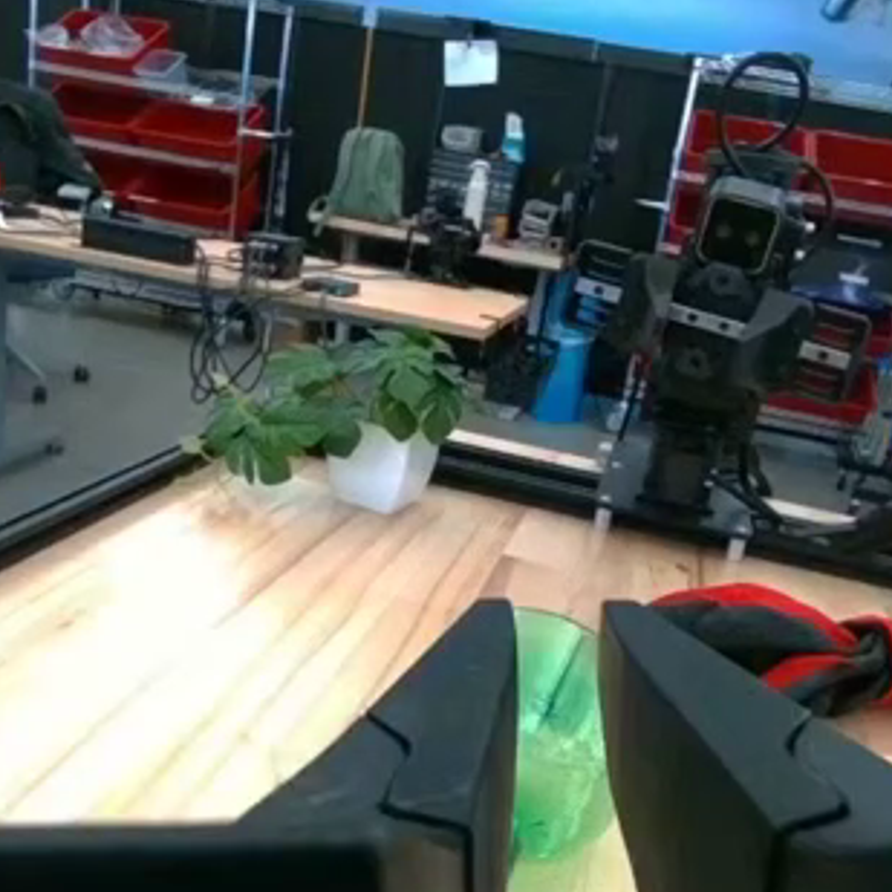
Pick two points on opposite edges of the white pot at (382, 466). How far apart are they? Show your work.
True size: about 7.8 cm
Edge pixels: (327, 456), (428, 482)
Size in the image = sqrt((428 - 327)^2 + (482 - 456)^2) = 104 px
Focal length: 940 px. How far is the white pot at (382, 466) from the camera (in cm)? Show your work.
Depth = focal length * true size / size in the image = 940 * 7.8 / 104 = 70.5 cm
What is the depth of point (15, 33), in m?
4.349
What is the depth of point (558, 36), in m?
4.075
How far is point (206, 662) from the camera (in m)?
0.463
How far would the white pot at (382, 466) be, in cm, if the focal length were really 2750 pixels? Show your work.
Depth = focal length * true size / size in the image = 2750 * 7.8 / 104 = 206.2 cm
